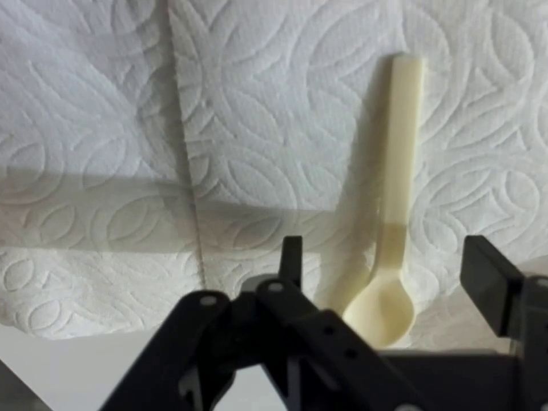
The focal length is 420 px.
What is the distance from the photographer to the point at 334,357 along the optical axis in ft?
0.279

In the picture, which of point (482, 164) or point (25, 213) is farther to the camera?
point (25, 213)

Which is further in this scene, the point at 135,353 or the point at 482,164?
the point at 135,353

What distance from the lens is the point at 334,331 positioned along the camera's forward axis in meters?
0.093

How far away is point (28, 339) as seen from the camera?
0.235 meters

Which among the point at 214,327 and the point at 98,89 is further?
the point at 98,89

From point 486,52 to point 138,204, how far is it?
131 mm

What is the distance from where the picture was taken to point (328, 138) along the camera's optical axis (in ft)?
0.465

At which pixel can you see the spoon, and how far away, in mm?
(402, 142), 137 mm

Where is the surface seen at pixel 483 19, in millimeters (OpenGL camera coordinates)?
(59, 53, -114)

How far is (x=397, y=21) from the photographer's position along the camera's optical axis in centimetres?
11.6

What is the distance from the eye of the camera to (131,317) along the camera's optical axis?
0.697ft

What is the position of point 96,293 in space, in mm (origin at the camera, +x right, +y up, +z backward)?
(-82, -41, -201)

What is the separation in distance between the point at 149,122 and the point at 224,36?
0.040 m

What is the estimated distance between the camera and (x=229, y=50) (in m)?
0.124

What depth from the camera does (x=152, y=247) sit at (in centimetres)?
18.1

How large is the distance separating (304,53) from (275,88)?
0.014 meters

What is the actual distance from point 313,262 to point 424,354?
3.55 inches
